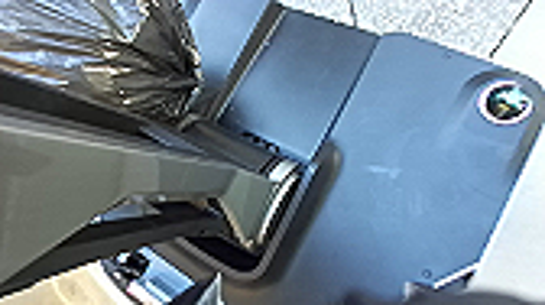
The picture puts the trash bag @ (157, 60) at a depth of thirty-one centimetres.
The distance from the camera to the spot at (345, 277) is thirty-eight centimetres.
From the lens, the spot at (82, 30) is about twenty-six centimetres away.
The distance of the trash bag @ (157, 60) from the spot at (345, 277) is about thirty-five centimetres.
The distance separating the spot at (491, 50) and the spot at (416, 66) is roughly thirty-four centimetres.
